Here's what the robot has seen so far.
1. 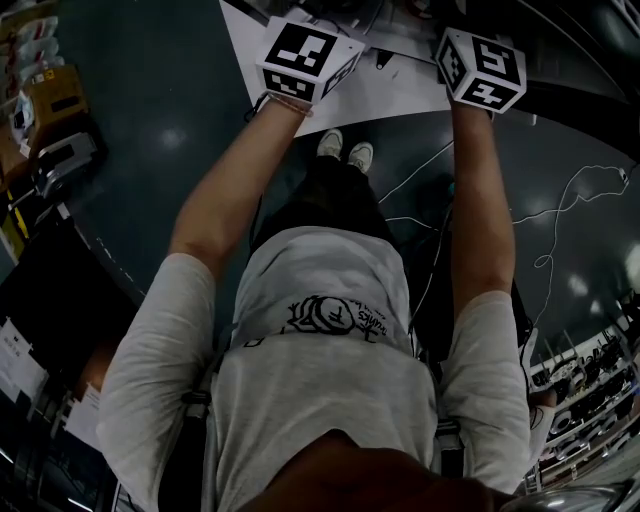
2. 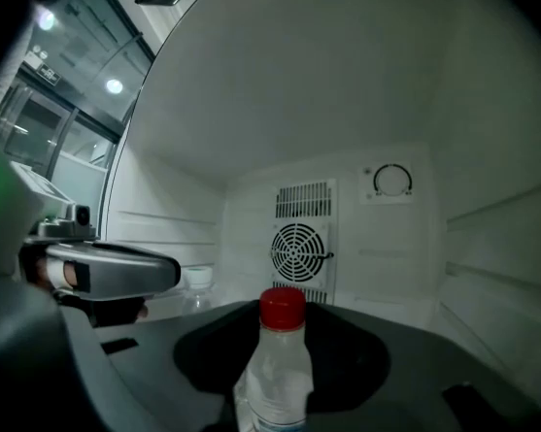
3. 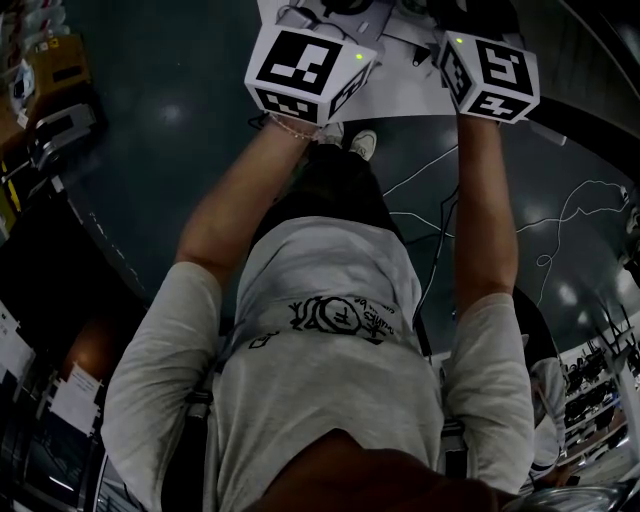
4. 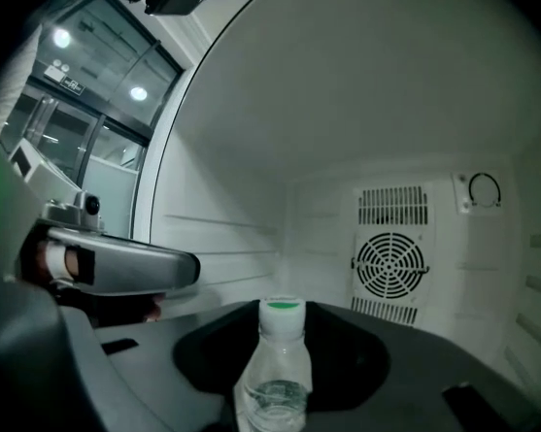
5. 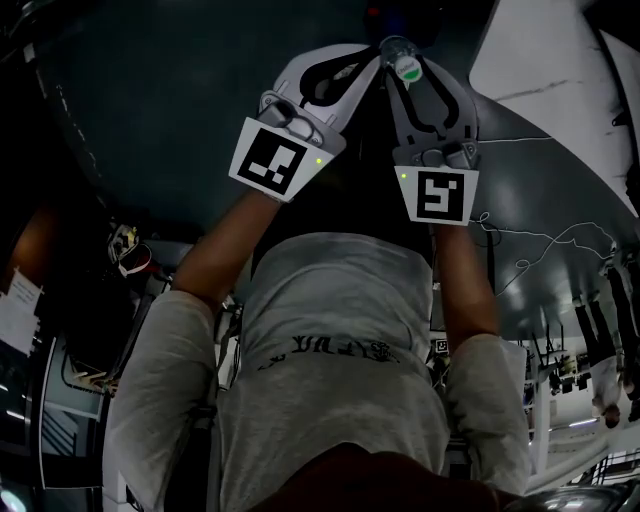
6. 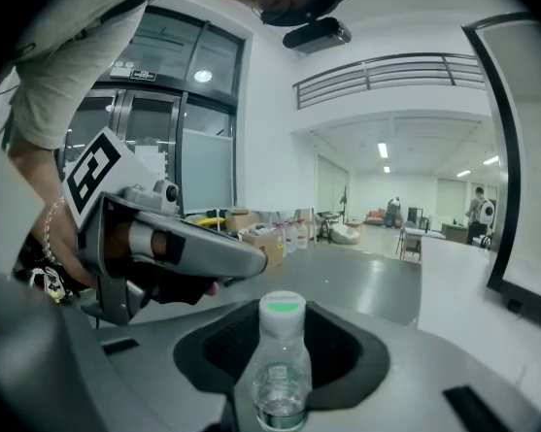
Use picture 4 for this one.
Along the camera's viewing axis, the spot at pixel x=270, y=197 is twenty-five centimetres out.
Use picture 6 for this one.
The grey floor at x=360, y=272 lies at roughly one hundred fifty-nine centimetres from the camera.
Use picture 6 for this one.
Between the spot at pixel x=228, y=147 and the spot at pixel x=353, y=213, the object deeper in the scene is the spot at pixel x=353, y=213.
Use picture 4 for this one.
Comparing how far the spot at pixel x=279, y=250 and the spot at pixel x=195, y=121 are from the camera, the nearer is the spot at pixel x=195, y=121.
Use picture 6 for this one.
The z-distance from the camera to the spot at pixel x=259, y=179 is two hundred fifty-six centimetres.
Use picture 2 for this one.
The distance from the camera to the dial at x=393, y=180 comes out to fourteen centimetres.
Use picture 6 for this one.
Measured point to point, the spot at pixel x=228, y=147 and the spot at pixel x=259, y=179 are seventy-eight centimetres apart.
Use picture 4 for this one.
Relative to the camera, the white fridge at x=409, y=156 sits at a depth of twelve centimetres.
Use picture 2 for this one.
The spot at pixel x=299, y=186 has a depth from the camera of twenty-one centimetres.
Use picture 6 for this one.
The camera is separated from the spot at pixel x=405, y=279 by one hundred twenty-five centimetres.
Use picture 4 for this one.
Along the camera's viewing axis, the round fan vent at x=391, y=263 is thirteen centimetres out.
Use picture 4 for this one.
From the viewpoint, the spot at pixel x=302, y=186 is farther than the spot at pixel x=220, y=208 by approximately six centimetres.
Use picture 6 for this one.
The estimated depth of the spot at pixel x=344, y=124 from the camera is two hundred sixty-one centimetres.
